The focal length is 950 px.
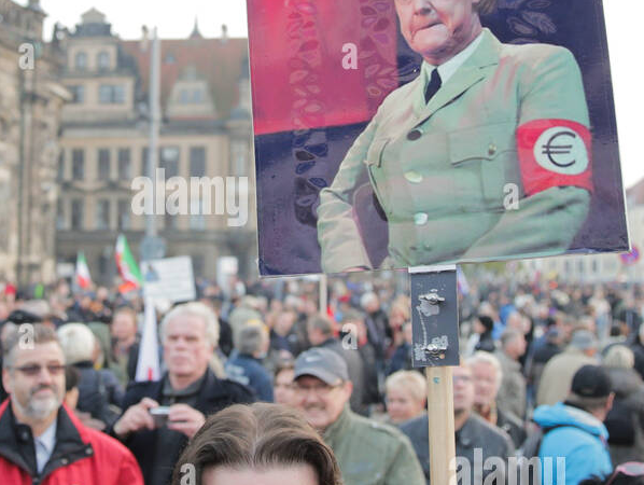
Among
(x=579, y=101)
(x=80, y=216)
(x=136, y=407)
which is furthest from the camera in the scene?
(x=80, y=216)

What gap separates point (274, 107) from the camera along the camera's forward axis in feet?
9.05

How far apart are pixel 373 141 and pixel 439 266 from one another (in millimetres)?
406

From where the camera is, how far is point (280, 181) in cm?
276

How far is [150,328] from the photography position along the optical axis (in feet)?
25.1

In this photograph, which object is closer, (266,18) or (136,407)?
(266,18)

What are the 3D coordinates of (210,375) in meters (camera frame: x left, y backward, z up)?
(0.61, -5.18, -0.73)

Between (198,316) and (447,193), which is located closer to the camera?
(447,193)

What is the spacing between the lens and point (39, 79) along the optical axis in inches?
1777

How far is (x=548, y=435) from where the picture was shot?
207 inches

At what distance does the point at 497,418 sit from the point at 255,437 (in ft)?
17.4

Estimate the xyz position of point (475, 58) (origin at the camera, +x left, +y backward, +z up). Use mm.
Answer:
(-403, -2640, 493)

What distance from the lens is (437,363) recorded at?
2471mm

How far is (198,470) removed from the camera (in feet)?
6.83

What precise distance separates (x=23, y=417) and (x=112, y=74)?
216 feet

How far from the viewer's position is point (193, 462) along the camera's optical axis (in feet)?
6.86

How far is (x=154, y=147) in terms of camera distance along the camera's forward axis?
23872 millimetres

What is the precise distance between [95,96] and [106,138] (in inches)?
133

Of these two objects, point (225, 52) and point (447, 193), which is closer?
point (447, 193)

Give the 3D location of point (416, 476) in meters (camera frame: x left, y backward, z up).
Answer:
(-0.40, -4.20, -1.01)

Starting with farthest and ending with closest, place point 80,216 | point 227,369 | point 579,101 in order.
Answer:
1. point 80,216
2. point 227,369
3. point 579,101

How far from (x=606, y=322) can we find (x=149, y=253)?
10325 millimetres

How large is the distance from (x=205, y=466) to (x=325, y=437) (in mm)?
2291
